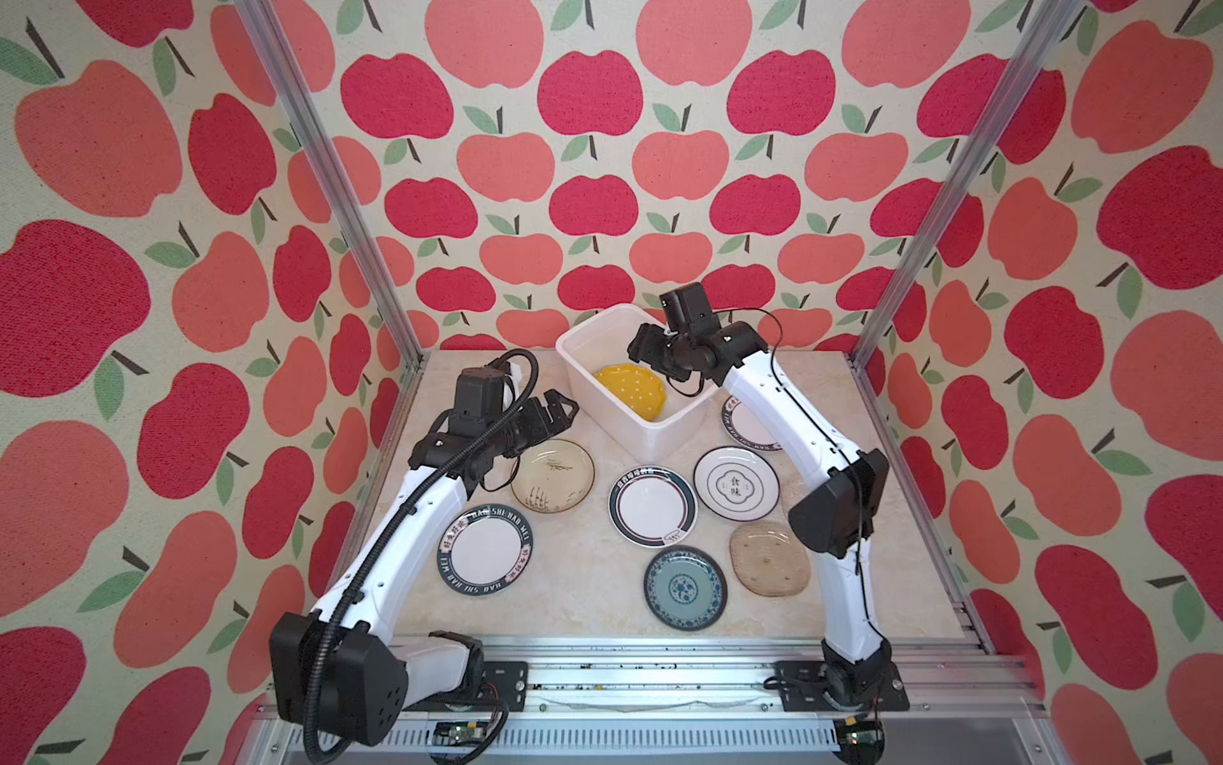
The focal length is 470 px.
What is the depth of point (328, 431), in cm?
90.7
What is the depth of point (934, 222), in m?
0.953
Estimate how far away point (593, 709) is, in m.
0.737
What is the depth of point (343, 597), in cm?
41.9
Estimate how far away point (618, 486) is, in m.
0.972
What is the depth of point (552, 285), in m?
1.107
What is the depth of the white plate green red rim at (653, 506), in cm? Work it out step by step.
True span ≈ 17.7 cm
Opposite edges: (653, 465), (653, 548)
Span in pixels = 548 − 465 = 83 px
Depth = focal length × true span ÷ span in pixels = 470 × 17.7 ÷ 83 = 100.2 cm
